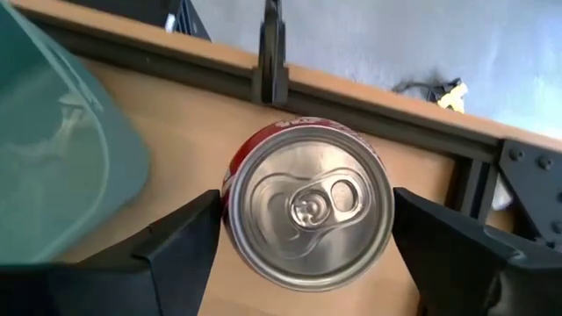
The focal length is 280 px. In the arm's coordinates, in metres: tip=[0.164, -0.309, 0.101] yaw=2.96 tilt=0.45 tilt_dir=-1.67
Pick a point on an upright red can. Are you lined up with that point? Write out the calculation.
Upright red can: pixel (306, 211)
Going straight down, the gripper lands at: (308, 207)
Gap right in the picture ≈ -0.001 m
Gap up in the picture ≈ 0.000 m
Picture right, in the arm's axes = (cos(yaw), sin(yaw)) = (cos(2.96), sin(2.96)) = (-0.984, 0.181)
Picture up, in the arm's axes = (-sin(yaw), cos(yaw)) = (-0.181, -0.984)
Move = gap right · picture right + gap up · picture up = -0.001 · (-0.984, 0.181) + 0.000 · (-0.181, -0.984) = (0.001, 0.000) m
New position = tip + move = (0.164, -0.309) + (0.001, 0.000) = (0.165, -0.309) m
Distance to move = √(0.001² + 0.000²) = 0.001 m
Lined up (within 0.02 m)? 0.001 < 0.02, so yes
